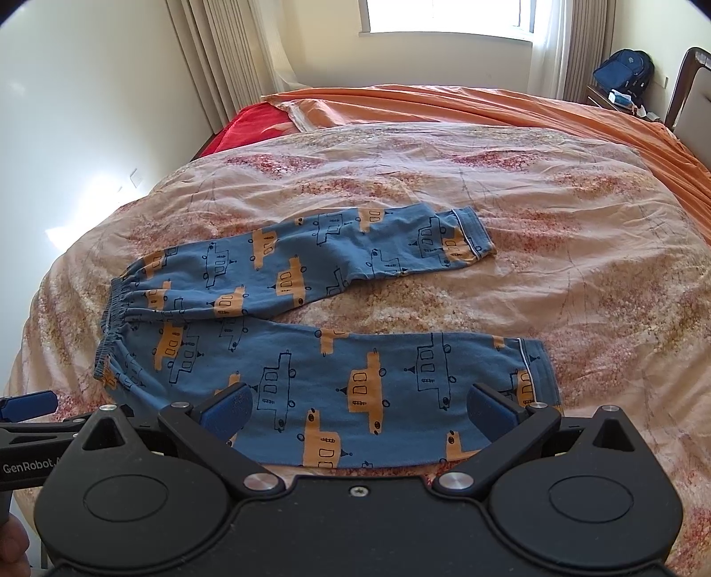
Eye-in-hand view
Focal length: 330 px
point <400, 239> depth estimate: 502 millimeters
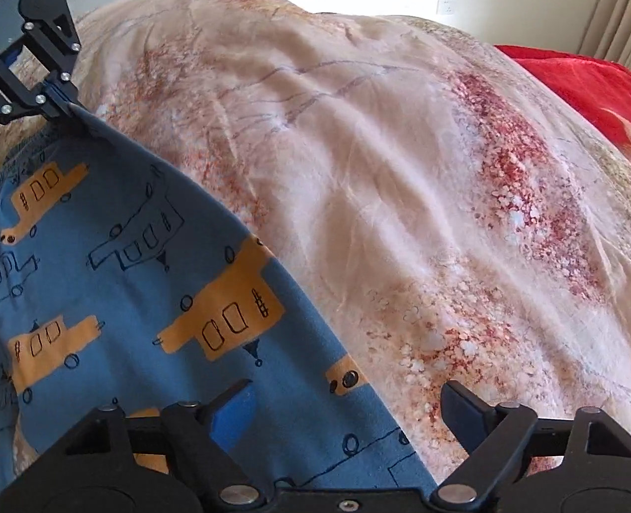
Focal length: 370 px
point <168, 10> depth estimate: 340 millimeters
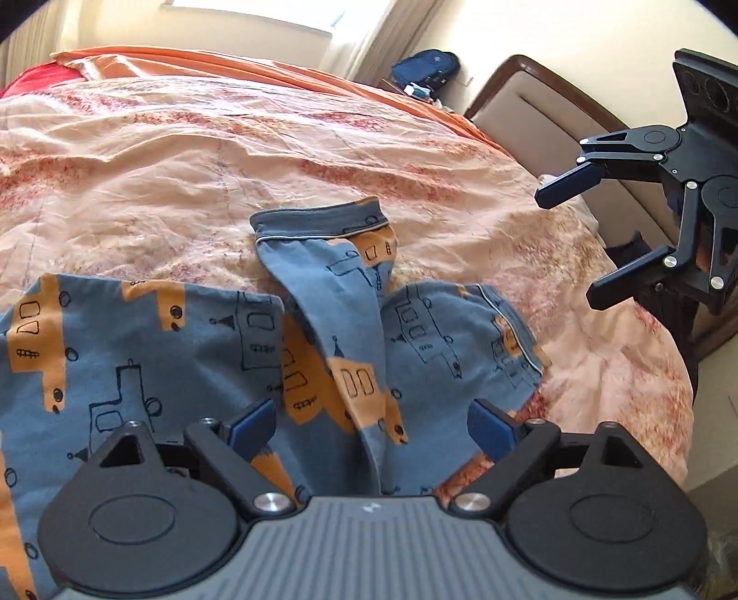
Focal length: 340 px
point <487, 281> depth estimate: 404 millimeters
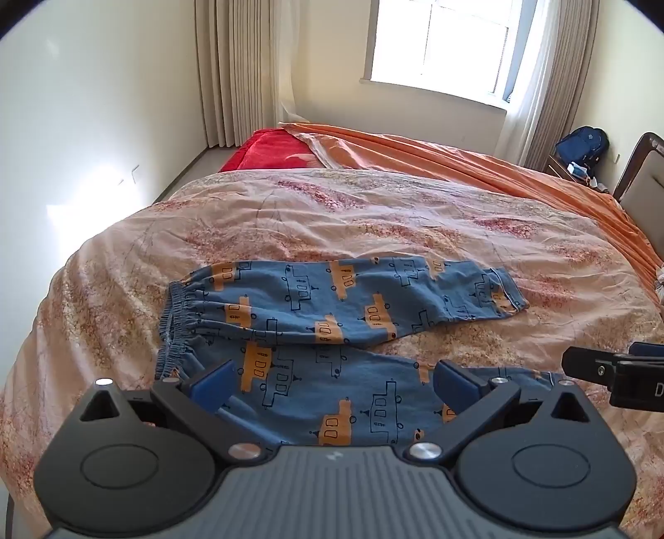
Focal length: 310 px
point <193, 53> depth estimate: 1698 millimeters
